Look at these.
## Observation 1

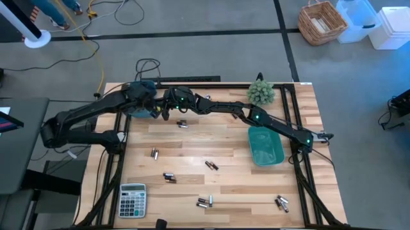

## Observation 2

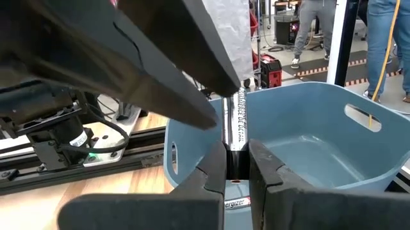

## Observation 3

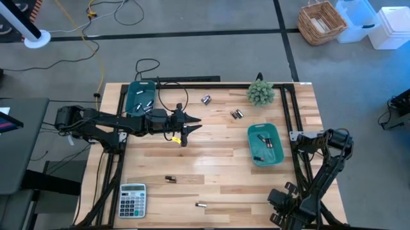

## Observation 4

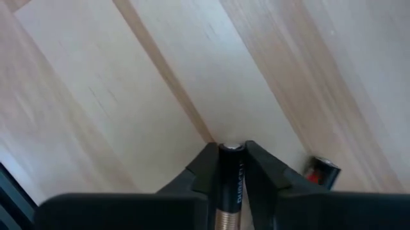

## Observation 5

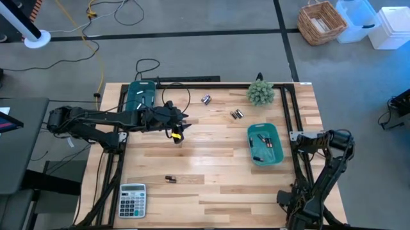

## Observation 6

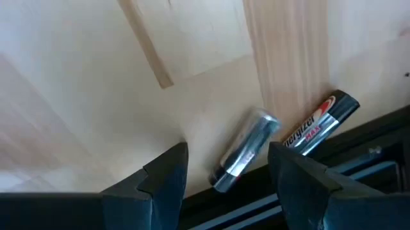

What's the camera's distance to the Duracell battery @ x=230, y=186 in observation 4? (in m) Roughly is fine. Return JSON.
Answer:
{"result_m": 0.10}
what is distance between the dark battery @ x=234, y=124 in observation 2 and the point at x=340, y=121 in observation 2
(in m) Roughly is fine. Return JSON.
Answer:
{"result_m": 0.19}
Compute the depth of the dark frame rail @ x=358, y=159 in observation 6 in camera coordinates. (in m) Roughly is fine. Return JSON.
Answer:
{"result_m": 0.11}
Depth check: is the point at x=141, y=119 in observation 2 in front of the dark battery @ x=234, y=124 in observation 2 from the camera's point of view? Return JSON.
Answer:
{"result": false}
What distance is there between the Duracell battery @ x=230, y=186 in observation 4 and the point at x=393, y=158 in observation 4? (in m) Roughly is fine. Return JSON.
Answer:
{"result_m": 0.09}
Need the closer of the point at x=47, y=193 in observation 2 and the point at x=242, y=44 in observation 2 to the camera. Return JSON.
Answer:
{"result": "point at x=47, y=193 in observation 2"}
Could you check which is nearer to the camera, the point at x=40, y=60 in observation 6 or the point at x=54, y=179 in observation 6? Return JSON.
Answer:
{"result": "point at x=40, y=60 in observation 6"}
